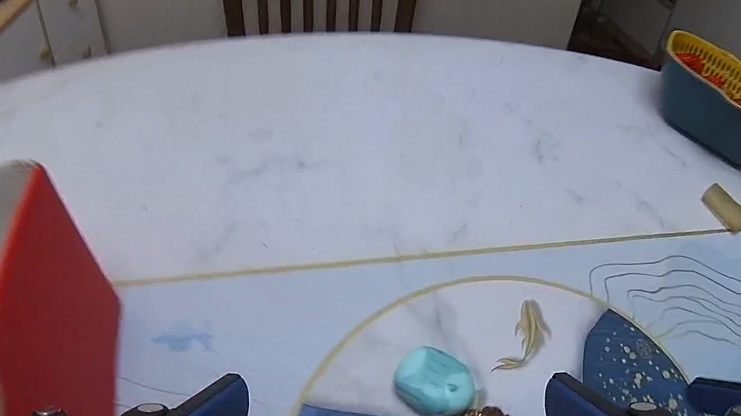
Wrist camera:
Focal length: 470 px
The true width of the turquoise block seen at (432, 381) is 0.039 metres.
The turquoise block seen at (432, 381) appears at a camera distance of 0.213 metres.
